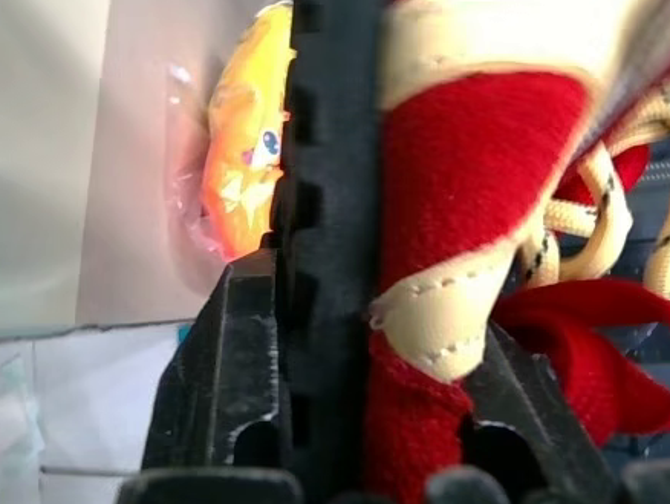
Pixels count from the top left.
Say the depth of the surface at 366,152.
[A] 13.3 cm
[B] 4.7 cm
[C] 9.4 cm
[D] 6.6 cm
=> D
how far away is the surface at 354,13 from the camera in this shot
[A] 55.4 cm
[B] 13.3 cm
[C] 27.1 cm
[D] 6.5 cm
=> D
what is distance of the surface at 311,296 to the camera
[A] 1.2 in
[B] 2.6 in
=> B
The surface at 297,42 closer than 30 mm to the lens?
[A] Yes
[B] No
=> B
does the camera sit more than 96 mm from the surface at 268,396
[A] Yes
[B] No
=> B
